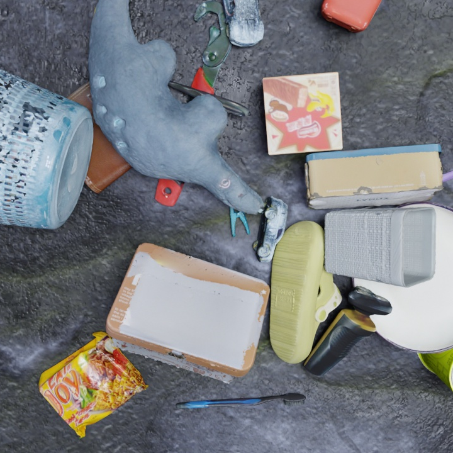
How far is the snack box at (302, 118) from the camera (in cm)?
73.2
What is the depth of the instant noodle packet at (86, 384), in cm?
81.8
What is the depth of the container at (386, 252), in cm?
71.3
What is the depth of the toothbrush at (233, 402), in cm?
83.4
